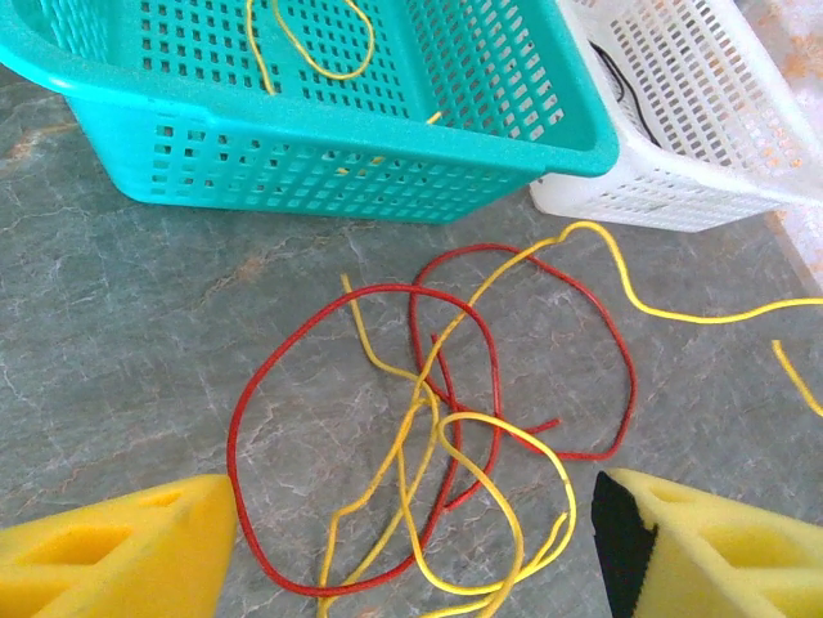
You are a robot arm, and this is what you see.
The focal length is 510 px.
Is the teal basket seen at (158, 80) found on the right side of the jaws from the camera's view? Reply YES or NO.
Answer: NO.
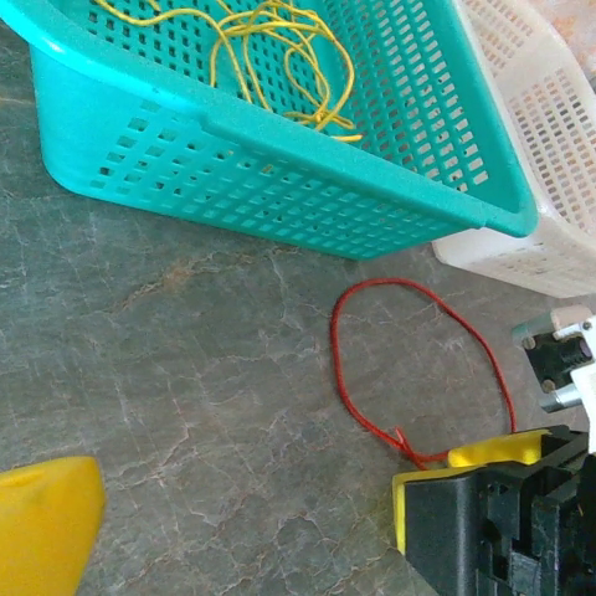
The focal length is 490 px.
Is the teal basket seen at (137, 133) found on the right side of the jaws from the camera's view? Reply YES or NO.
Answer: NO.
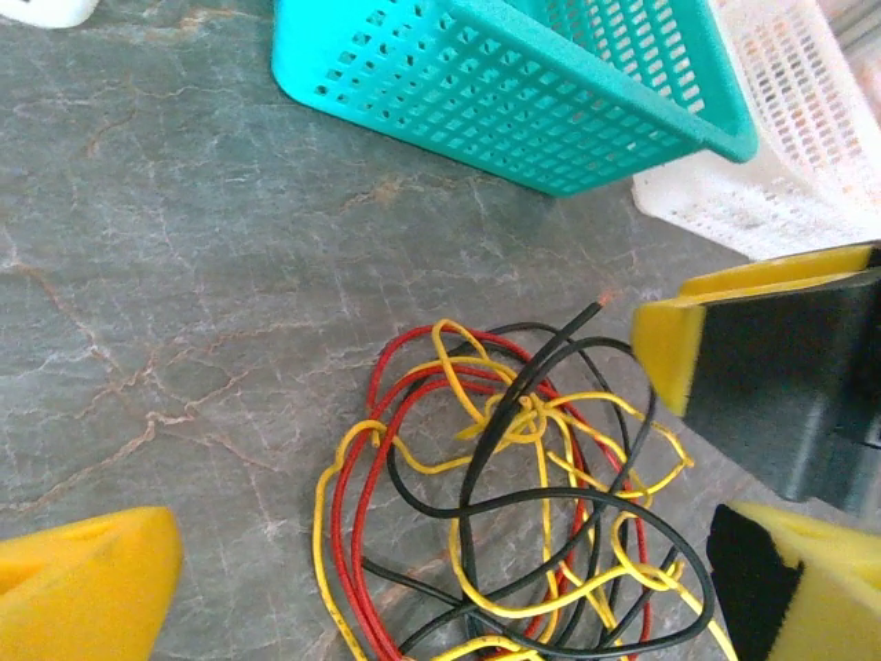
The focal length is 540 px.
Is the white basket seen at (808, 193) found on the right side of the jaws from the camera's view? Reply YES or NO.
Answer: YES.
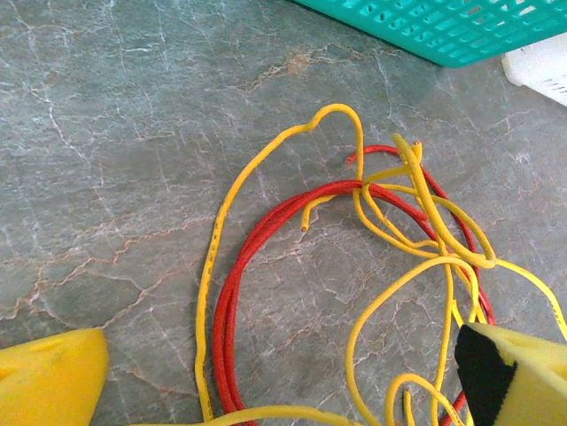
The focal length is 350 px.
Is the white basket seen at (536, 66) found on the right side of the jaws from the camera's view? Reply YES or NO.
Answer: YES.
